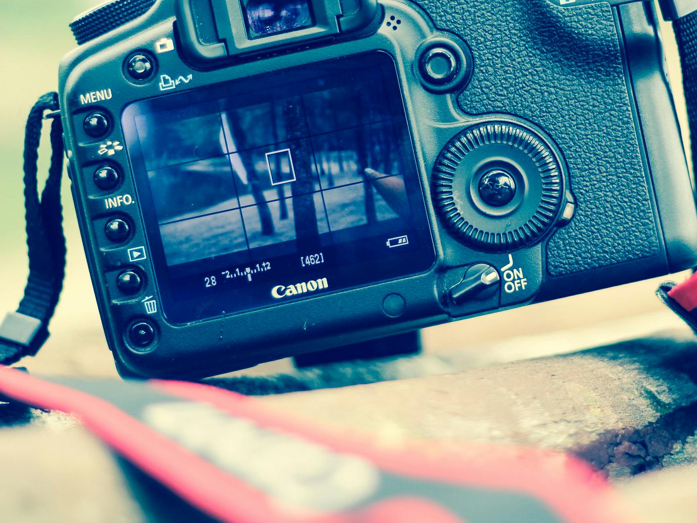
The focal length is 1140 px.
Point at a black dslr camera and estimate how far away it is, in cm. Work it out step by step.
Location: (361, 138)
Endpoints: (69, 168), (672, 108)
Size in the image = √((672 - 69)² + (168 - 108)²) = 606 px
Real size ≈ 14.9 cm
Depth = focal length · real size / size in the image = 1140 · 14.9 / 606 = 28.0 cm
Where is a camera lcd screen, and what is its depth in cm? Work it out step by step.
Location: (277, 186)
Endpoints: (143, 215), (413, 156)
Size in the image = √((413 - 143)² + (215 - 156)²) = 276 px
Real size ≈ 6.8 cm
Depth = focal length · real size / size in the image = 1140 · 6.8 / 276 = 28.1 cm
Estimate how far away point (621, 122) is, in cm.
28.8
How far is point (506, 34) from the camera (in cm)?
28.7
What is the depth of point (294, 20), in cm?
28.3
